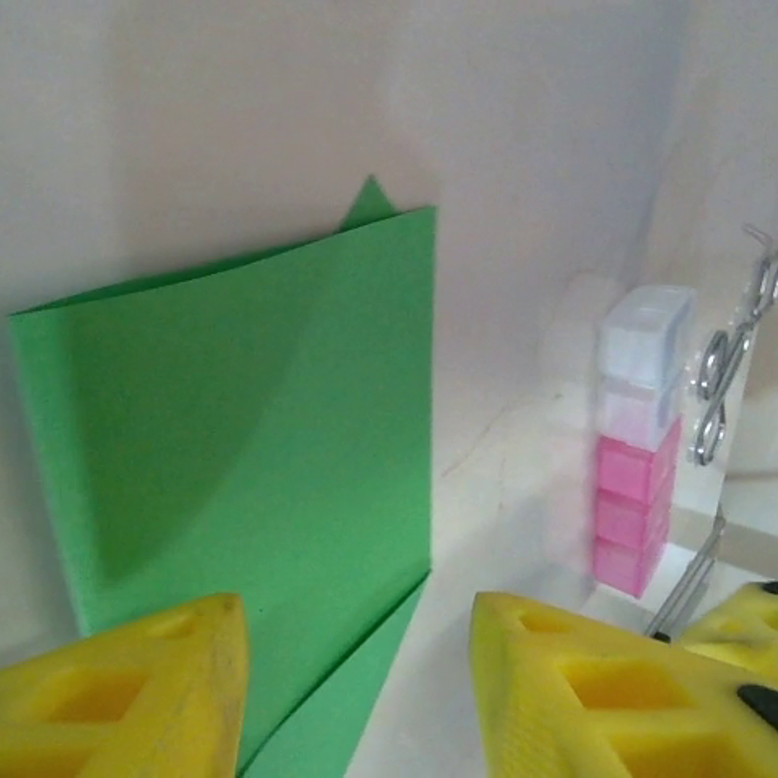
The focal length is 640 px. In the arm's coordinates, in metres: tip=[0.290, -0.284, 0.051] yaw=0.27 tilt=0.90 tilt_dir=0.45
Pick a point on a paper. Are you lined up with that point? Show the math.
Paper: at (250, 454)
Where the gripper would land if lowered straight down: (217, 552)
Offset right in the picture ≈ 0.009 m
Offset up in the picture ≈ 0.015 m
Picture right, in the arm's axes = (cos(yaw), sin(yaw)) = (cos(0.27), sin(0.27)) = (0.964, 0.267)
Picture up, in the arm's axes = (-sin(yaw), cos(yaw)) = (-0.267, 0.964)
Move = offset right · picture right + offset up · picture up = 0.009 · (0.964, 0.267) + 0.015 · (-0.267, 0.964) = (0.005, 0.017) m
Target = tip + move = (0.290, -0.284) + (0.005, 0.017) = (0.295, -0.267) m
Length of the move = √(0.005² + 0.017²) = 0.018 m
Lined up (within 0.02 m)? 0.018 < 0.02, so yes
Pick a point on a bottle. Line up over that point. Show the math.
Bottle: at (636, 454)
Where the gripper would land if lowered straight down: (217, 552)
Offset right in the picture ≈ 0.195 m
Offset up in the picture ≈ -0.045 m, ignoring height (the point only appears above the landing spot because of the viewpoint)
Picture right, in the arm's axes = (cos(yaw), sin(yaw)) = (cos(0.27), sin(0.27)) = (0.964, 0.267)
Picture up, in the arm's axes = (-sin(yaw), cos(yaw)) = (-0.267, 0.964)
Move = offset right · picture right + offset up · picture up = 0.195 · (0.964, 0.267) + (-0.045) · (-0.267, 0.964) = (0.200, 0.009) m
Target = tip + move = (0.290, -0.284) + (0.200, 0.009) = (0.490, -0.275) m
Length of the move = √(0.200² + 0.009²) = 0.200 m
Lined up before the move (within 0.02 m)? 0.200 ≥ 0.02, so no
